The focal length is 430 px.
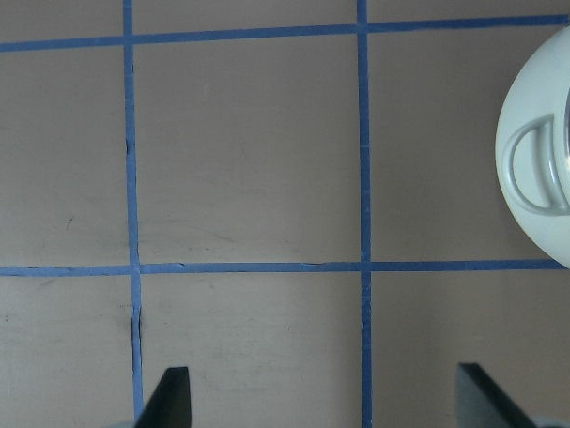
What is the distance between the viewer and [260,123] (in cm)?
44.1

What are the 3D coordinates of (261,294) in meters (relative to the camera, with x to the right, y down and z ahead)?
(-0.024, 0.082, 0.446)

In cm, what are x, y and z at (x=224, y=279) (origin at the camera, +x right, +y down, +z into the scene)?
(-6.2, 6.7, 44.8)

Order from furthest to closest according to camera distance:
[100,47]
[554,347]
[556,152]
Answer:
[100,47] > [554,347] > [556,152]

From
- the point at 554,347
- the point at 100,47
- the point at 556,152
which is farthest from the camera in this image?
the point at 100,47

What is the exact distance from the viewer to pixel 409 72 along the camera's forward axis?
428 mm

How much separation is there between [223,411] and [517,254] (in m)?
0.338

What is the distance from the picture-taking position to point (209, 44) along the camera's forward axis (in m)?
0.444

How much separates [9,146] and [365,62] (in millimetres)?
383

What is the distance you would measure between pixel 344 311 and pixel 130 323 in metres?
0.225

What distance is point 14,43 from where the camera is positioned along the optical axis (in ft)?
1.512

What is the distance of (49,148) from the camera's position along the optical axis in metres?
0.460

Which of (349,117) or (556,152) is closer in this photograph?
(556,152)

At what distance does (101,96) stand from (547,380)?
536mm

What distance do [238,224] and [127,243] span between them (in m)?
0.119

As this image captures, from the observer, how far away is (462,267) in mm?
429

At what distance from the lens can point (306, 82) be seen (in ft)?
1.433

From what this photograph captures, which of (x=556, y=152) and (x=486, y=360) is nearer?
(x=556, y=152)

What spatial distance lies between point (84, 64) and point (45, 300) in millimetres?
254

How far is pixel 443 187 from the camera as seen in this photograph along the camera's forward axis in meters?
0.428

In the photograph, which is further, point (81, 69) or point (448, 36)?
point (81, 69)

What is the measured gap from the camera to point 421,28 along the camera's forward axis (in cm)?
42.7

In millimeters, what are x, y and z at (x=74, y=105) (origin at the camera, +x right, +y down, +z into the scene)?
(-221, -114, 457)
